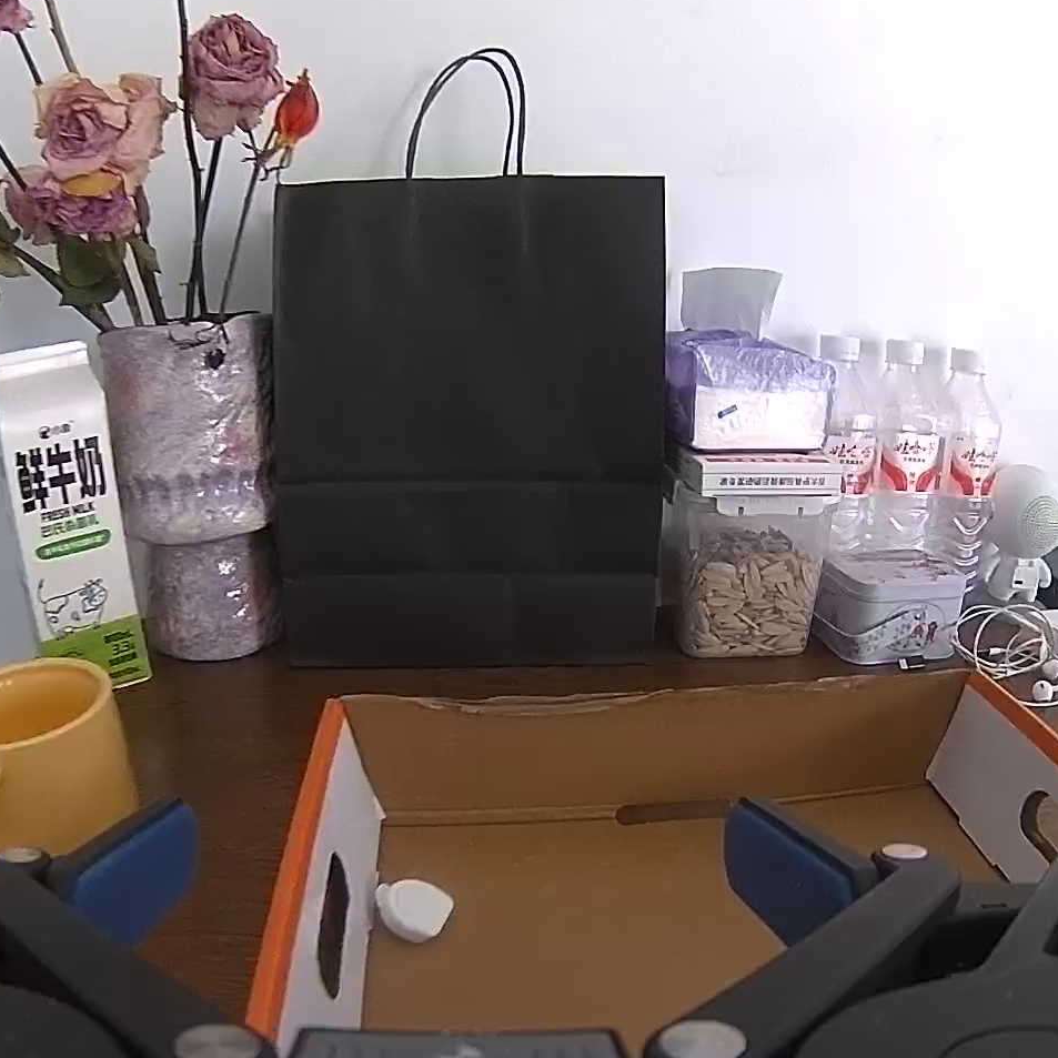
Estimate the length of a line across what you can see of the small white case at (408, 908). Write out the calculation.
Physical size: about 3.2 cm
Edges: (373, 897), (448, 922)
Apparent size = sqrt((448 - 373)^2 + (922 - 897)^2) = 79 px
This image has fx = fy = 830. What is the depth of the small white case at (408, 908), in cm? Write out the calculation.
Depth = focal length * physical size / apparent size = 830 * 3.2 / 79 = 33.6 cm
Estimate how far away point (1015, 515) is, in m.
0.590
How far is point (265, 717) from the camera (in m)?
0.500
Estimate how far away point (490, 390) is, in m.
0.512
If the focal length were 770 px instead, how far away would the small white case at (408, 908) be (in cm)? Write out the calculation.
Depth = focal length * physical size / apparent size = 770 * 3.2 / 79 = 31.2 cm
